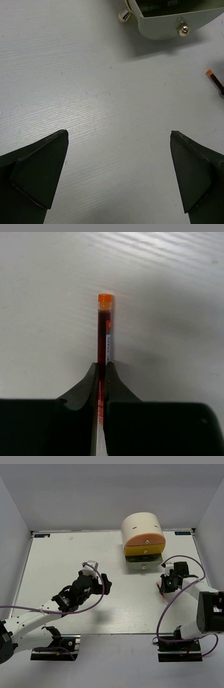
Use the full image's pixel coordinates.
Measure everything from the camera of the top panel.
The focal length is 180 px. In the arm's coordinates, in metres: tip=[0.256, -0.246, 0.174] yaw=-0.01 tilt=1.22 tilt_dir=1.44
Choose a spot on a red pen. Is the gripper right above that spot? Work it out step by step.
Red pen: at (214, 80)
Going straight down, the gripper lands at: (88, 153)
Error right in the image ≈ 0.270 m
Error up in the image ≈ 0.173 m
Image right, in the arm's axes = (cos(yaw), sin(yaw)) = (cos(-0.01), sin(-0.01)) = (1.000, -0.010)
Image up, in the arm's axes = (-sin(yaw), cos(yaw)) = (0.010, 1.000)
Move = error right × image right + error up × image up = 0.270 × (1.000, -0.010) + 0.173 × (0.010, 1.000) = (0.272, 0.170) m
Target = tip + move = (0.256, -0.246) + (0.272, 0.170) = (0.528, -0.076) m
Length of the move = √(0.272² + 0.170²) = 0.321 m
Lined up (within 0.02 m)? 0.321 ≥ 0.02, so no
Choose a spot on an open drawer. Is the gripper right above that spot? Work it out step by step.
Open drawer: at (175, 20)
Going straight down, the gripper lands at: (88, 153)
Error right in the image ≈ 0.121 m
Error up in the image ≈ 0.225 m
Image right, in the arm's axes = (cos(yaw), sin(yaw)) = (cos(-0.01), sin(-0.01)) = (1.000, -0.010)
Image up, in the arm's axes = (-sin(yaw), cos(yaw)) = (0.010, 1.000)
Move = error right × image right + error up × image up = 0.121 × (1.000, -0.010) + 0.225 × (0.010, 1.000) = (0.123, 0.224) m
Target = tip + move = (0.256, -0.246) + (0.123, 0.224) = (0.379, -0.022) m
Length of the move = √(0.123² + 0.224²) = 0.256 m
Lined up (within 0.02 m)? 0.256 ≥ 0.02, so no
